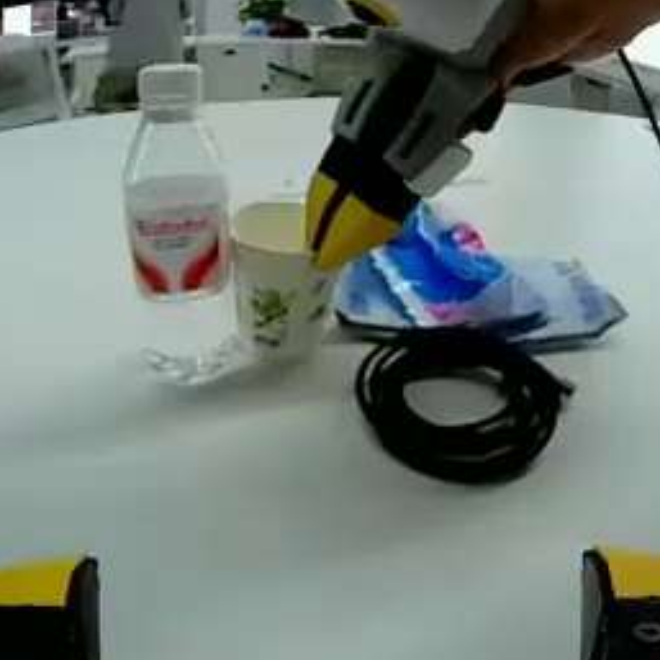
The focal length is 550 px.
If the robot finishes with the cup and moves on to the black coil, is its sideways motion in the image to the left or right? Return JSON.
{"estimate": "right"}
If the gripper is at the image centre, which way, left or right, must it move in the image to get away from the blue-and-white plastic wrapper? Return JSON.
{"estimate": "left"}
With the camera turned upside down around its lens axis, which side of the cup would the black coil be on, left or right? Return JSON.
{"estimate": "left"}
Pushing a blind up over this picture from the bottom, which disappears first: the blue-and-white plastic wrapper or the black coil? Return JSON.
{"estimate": "the black coil"}
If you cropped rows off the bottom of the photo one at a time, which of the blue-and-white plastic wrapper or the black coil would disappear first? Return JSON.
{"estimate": "the black coil"}
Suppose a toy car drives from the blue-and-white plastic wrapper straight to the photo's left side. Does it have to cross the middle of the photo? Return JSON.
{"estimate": "yes"}
